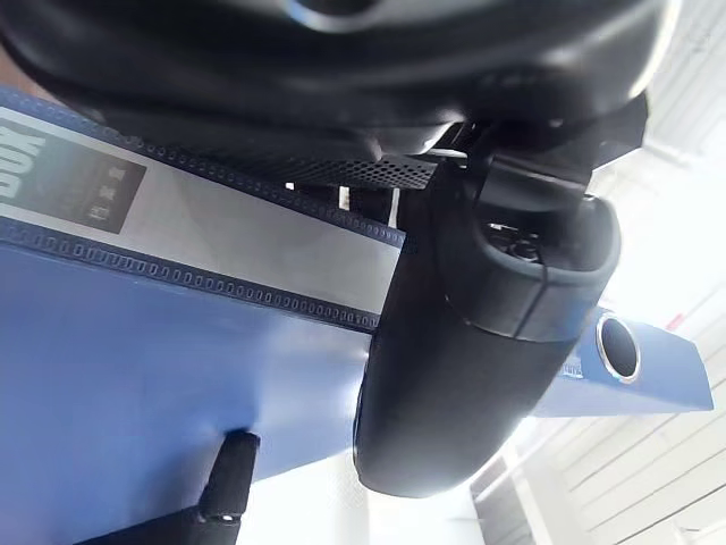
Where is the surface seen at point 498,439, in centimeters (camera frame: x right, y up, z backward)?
(2.4, -2.9, -6.5)

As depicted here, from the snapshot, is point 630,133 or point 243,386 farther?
point 243,386

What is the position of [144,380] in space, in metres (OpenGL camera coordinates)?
(-0.064, -0.025, -0.094)

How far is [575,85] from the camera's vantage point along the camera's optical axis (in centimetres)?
4.3

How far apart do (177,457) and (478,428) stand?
0.115 metres

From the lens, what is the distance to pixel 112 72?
40mm

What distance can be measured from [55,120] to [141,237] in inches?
1.22

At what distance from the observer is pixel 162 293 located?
0.239ft

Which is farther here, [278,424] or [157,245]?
[278,424]

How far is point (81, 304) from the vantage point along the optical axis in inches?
2.89

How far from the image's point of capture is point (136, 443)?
11.4cm

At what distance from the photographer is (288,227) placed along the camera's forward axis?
0.284 feet

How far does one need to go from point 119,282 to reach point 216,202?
0.026 metres

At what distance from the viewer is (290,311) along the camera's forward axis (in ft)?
0.269

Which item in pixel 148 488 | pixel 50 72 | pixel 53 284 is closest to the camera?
pixel 50 72

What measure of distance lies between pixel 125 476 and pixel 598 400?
0.593 feet

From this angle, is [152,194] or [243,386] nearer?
[152,194]

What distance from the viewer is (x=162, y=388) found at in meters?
0.098

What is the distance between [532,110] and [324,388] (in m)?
0.092

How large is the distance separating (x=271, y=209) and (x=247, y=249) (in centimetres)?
1.2

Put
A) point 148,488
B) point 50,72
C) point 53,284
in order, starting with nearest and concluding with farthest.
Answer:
point 50,72
point 53,284
point 148,488

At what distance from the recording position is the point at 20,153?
0.221 feet

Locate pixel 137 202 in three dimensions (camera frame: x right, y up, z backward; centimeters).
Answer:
(-5.2, 1.9, -7.4)
